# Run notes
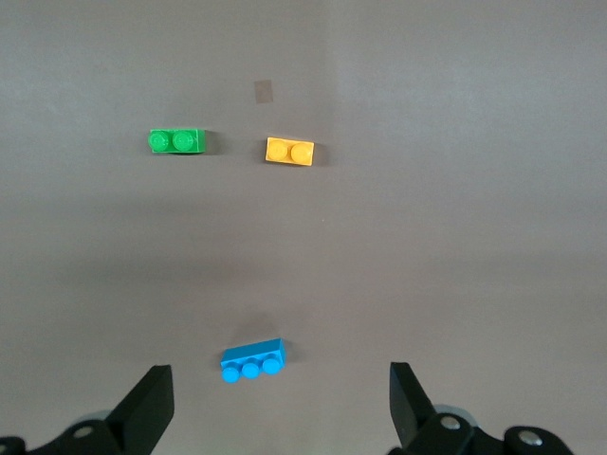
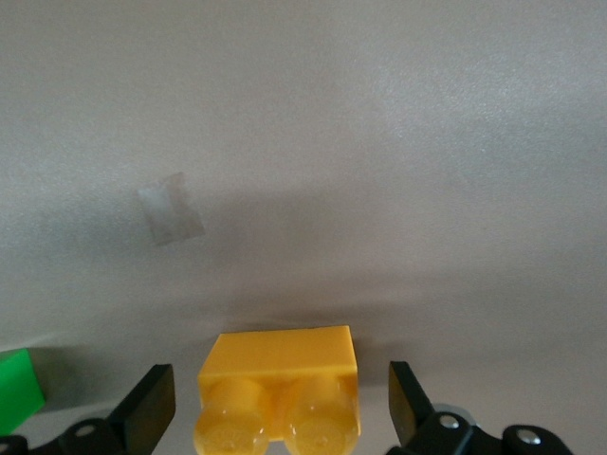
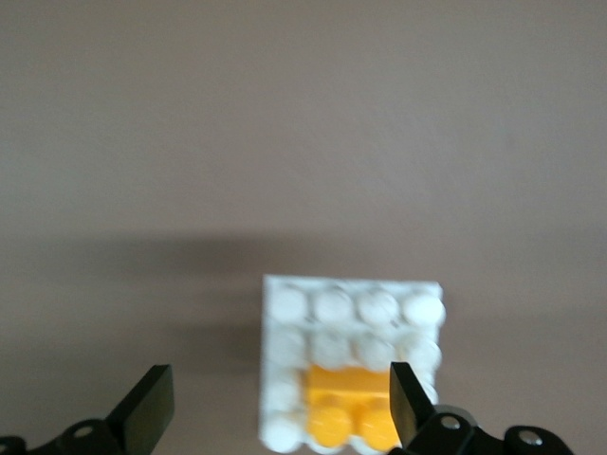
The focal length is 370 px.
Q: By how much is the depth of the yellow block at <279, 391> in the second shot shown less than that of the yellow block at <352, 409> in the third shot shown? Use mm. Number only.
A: 90
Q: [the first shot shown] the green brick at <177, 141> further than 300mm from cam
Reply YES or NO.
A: YES
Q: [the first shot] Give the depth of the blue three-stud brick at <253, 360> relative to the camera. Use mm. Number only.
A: 564
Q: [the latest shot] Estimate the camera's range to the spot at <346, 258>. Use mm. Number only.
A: 277
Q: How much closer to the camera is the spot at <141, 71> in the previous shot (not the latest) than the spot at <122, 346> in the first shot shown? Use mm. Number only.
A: 444
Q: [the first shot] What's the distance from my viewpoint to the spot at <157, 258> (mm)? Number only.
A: 566
